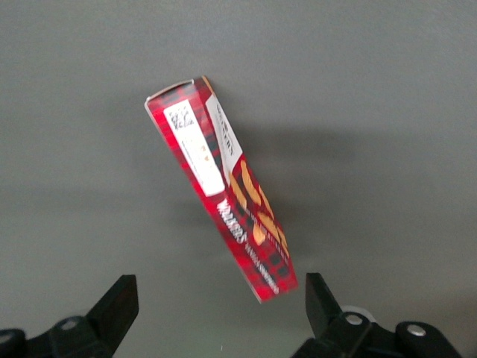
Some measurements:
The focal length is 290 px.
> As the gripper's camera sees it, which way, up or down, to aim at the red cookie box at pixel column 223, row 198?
up
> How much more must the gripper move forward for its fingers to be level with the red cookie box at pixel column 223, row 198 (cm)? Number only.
7.5
